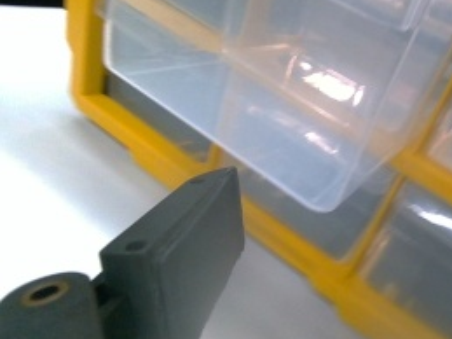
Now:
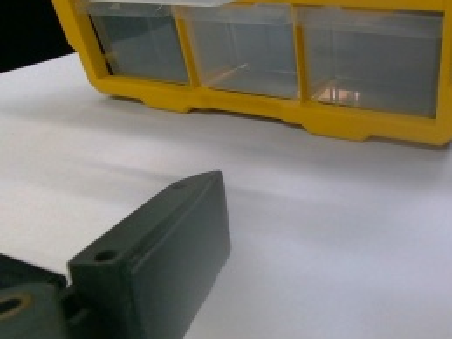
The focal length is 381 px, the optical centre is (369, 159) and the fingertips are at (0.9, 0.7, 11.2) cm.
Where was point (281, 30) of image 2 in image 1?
[369, 196]
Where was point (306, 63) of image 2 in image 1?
[374, 241]
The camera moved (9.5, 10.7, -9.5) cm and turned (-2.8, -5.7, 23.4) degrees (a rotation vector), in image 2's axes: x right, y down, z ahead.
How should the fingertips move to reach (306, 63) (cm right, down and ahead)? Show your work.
In image 1: (374, 241)
Lens distortion: small
Without the rotation = (374, 241) rotated by (2.8, 5.7, -23.4) degrees = (439, 207)
Disparity in y = 207 − 63 = 144 px
Pixels from centre = 207 − 159 = 48 px
Depth = (focal length × move down − pixels from centre × move ahead) / disparity = (381 × 10.7 − 48 × (-9.5)) / 144 = (4076.7 − (-456)) / 144 = 4532.7 / 144 = 31.5 cm
Right of the camera = (x − centre x) × depth / focal length = (306 − 369) × 31.5 / 381 = -5.2 cm
Down from the camera = (y − centre y) × depth / focal length = (63 − 159) × 31.5 / 381 = -7.9 cm
Offset = (right, down, depth) − fingertips = (-5.2, -7.9, 31.5) − (0.9, 0.7, 11.2) = (-6.1, -8.6, 20.3) cm
Between the fingers? no
